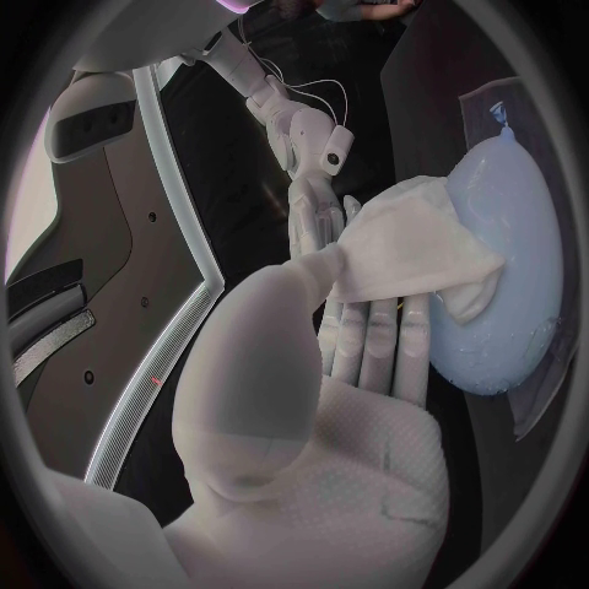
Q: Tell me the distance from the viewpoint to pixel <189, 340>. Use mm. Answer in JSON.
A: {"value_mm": 1349}
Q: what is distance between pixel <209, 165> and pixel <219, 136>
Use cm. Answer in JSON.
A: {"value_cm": 20.9}
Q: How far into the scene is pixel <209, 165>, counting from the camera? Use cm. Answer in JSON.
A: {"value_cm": 105.5}
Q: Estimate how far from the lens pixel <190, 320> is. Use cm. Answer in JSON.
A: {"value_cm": 136.5}
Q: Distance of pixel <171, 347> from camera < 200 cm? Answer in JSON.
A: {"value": true}
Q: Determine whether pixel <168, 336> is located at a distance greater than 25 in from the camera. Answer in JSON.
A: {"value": true}
